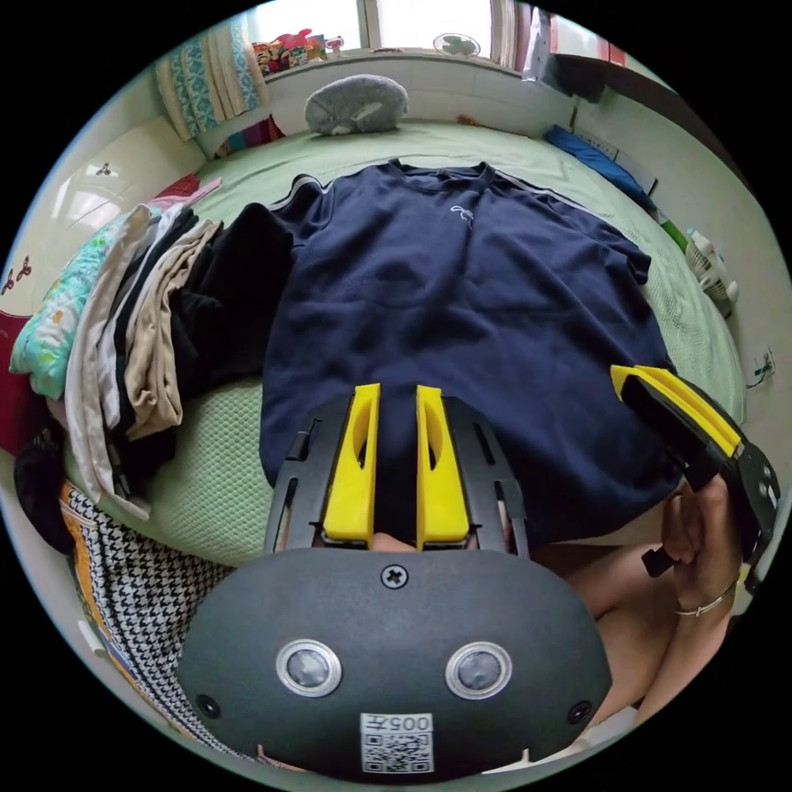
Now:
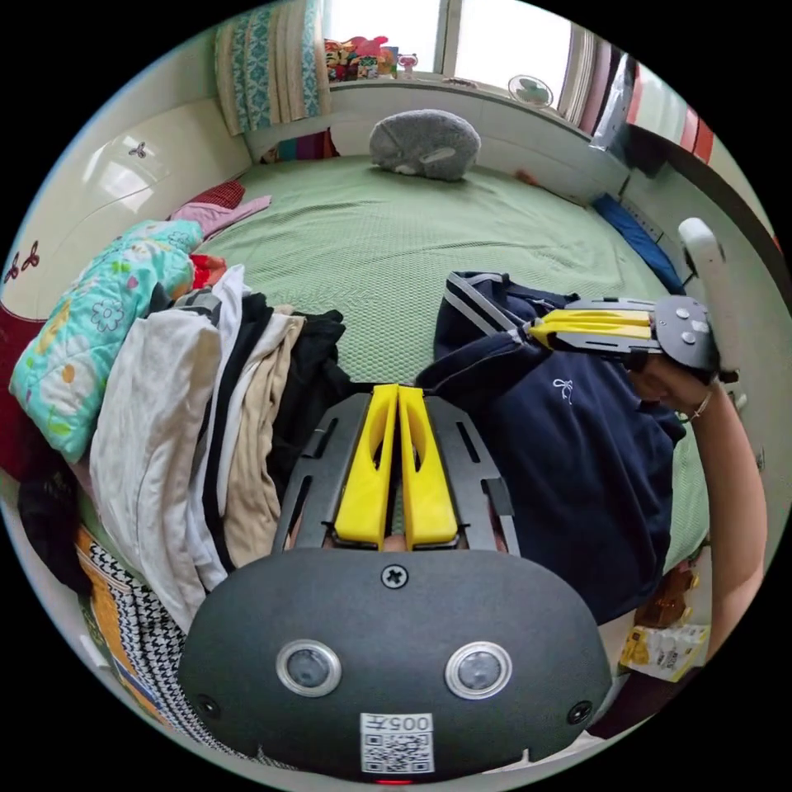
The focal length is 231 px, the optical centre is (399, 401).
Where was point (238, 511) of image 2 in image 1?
[140, 333]
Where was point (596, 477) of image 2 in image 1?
[535, 290]
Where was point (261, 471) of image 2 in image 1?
[163, 300]
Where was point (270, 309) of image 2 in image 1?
[196, 217]
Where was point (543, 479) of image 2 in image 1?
[450, 285]
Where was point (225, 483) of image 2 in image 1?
[137, 314]
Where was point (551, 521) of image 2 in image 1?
[476, 332]
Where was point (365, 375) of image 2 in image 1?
hidden
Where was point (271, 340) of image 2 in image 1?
[194, 233]
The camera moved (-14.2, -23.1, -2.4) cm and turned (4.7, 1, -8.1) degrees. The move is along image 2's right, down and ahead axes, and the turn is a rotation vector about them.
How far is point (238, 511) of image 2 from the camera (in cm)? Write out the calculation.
Same point in image 1: (140, 333)
Lens distortion: too large to triangulate
Estimated depth ~ 19.3 cm
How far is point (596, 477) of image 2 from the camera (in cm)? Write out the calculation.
Same point in image 1: (535, 290)
Lens distortion: too large to triangulate
Estimated depth ~ 30.0 cm
